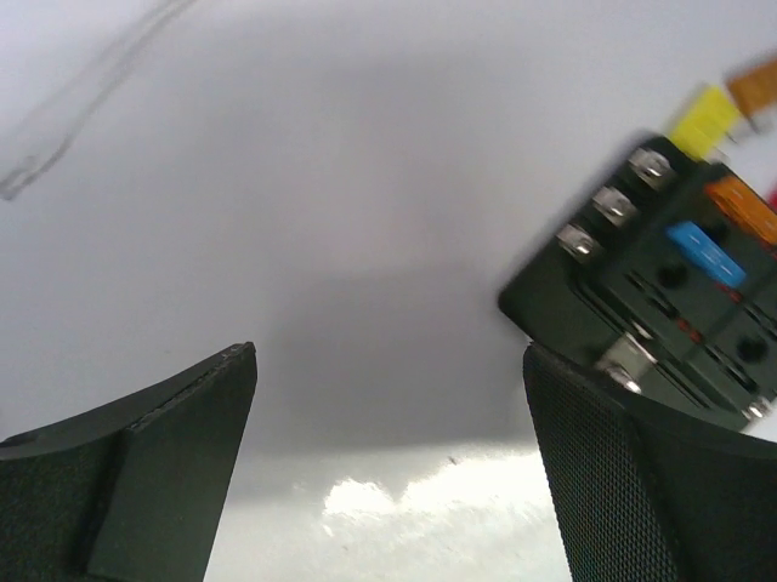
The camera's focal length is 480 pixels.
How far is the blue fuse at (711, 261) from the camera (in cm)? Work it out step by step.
Physical size ≈ 2.3 cm
Edges: (675, 226), (737, 285)
Apparent size = √((737 - 675)² + (285 - 226)²) = 86 px
Distance from the camera = focal length · physical size / apparent size = 480 · 2.3 / 86 = 12.8 cm
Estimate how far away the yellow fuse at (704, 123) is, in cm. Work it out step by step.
Physical size ≈ 1.9 cm
Edges: (682, 150), (727, 97)
Apparent size = √((727 - 682)² + (150 - 97)²) = 70 px
Distance from the camera = focal length · physical size / apparent size = 480 · 1.9 / 70 = 13.0 cm
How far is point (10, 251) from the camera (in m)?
0.16
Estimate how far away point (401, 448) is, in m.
0.16
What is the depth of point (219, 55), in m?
0.15
